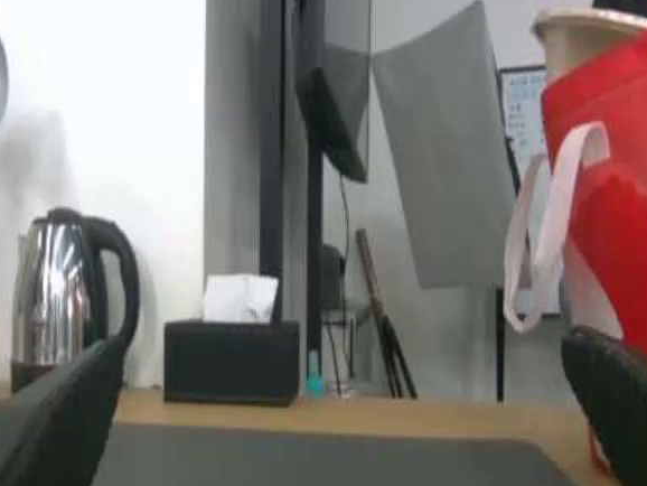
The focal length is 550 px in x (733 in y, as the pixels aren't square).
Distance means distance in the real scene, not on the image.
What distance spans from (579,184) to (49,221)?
0.770 m

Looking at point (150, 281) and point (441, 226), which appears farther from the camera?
point (441, 226)

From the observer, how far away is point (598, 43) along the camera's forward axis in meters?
0.454

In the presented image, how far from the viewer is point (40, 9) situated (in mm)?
1017

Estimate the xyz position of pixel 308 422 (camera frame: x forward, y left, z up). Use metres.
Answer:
(0.734, 0.019, -0.185)

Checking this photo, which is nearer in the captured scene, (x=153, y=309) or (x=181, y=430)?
(x=181, y=430)

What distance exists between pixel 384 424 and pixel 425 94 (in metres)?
1.232

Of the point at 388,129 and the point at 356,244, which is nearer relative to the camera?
the point at 388,129

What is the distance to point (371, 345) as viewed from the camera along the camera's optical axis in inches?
113.85

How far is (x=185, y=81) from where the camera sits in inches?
38.25

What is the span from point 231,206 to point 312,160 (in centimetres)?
35.4

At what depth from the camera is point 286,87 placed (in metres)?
1.164

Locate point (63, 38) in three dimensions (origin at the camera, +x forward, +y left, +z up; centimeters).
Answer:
(100.8, 48.1, 28.3)

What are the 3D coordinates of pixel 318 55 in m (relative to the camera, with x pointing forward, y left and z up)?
(0.857, 0.007, 0.214)

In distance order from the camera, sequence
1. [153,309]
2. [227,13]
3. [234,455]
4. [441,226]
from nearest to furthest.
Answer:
[234,455], [153,309], [227,13], [441,226]

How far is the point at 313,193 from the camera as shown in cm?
143.9

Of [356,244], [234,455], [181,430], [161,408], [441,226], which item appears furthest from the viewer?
[356,244]

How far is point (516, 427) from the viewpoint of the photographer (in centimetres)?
74.0

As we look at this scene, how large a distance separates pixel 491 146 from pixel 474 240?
0.872 ft

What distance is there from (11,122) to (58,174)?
0.125m

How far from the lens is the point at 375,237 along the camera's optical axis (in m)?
3.003

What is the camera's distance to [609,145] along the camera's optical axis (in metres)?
0.421

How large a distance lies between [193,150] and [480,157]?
1.017 metres
